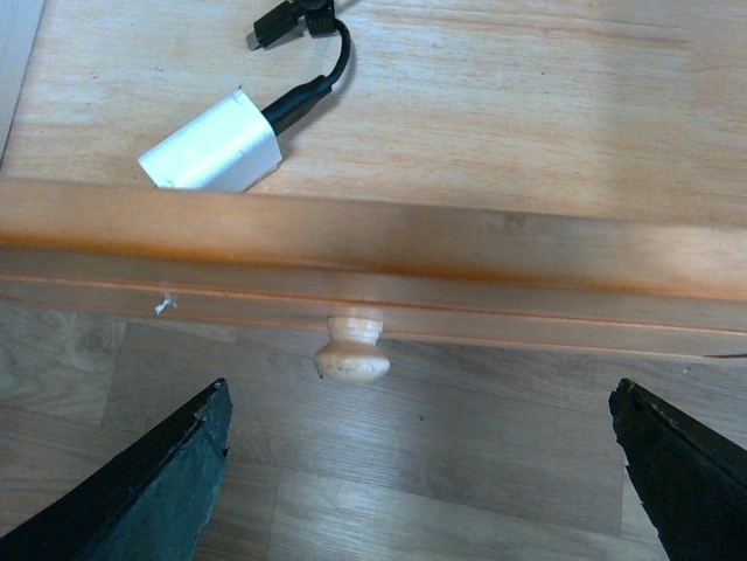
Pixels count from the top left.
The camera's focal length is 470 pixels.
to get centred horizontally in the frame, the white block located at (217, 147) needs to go right.
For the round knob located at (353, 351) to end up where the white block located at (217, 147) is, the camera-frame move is 5 centimetres to the left, 7 centimetres up and 2 centimetres forward.
